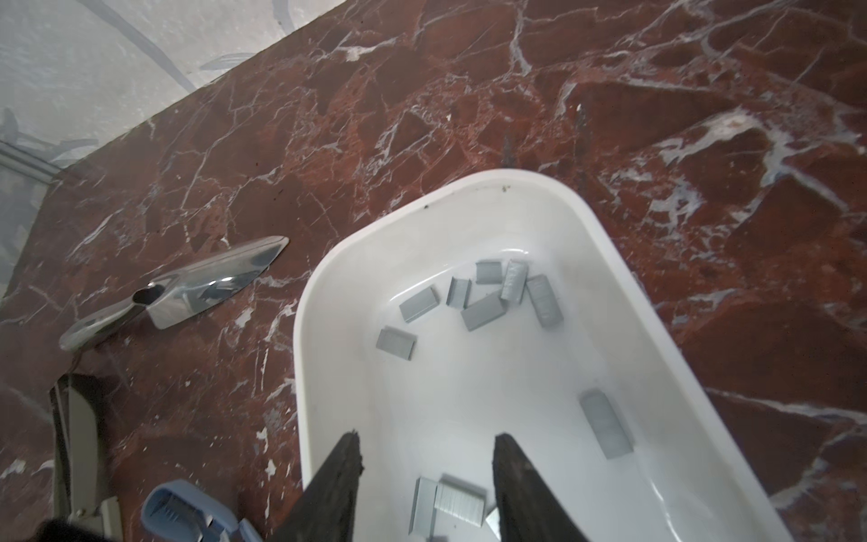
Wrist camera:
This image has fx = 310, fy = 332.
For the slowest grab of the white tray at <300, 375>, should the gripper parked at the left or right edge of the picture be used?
Right
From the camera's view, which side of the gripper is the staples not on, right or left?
Left
